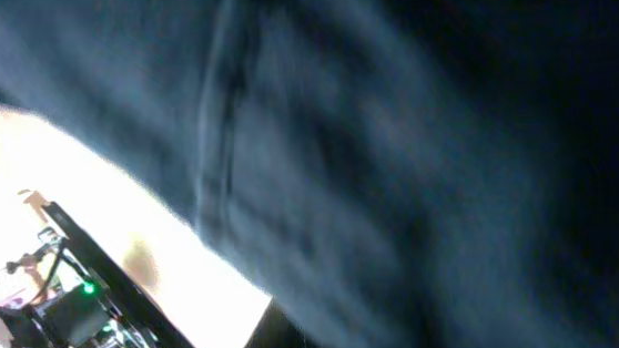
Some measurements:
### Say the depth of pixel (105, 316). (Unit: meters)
0.448 meters

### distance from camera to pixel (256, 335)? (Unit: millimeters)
64 millimeters

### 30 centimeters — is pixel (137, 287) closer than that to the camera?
no

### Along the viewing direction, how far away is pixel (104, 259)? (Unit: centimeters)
47.7 centimeters

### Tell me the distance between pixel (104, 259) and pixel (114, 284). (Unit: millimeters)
45 millimeters

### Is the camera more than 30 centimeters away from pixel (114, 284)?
yes

